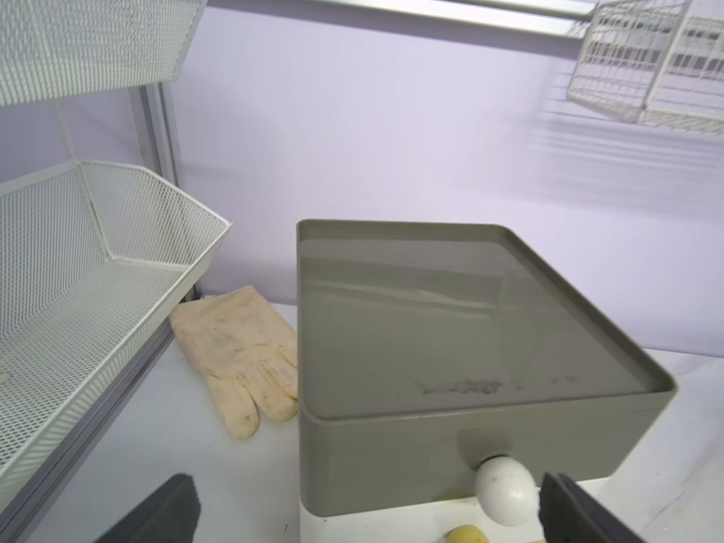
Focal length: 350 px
With pixel x increasing to the right, is the image centre's x minus the white knob's x-coordinate negative or positive? Answer in JSON.
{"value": "negative"}
To get the white knob out of the picture by the shortest sideways route, do I slide it left or right? Answer in JSON.
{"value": "right"}
